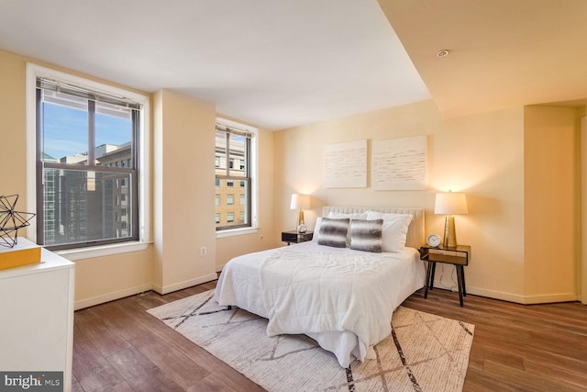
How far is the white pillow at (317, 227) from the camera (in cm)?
392.8
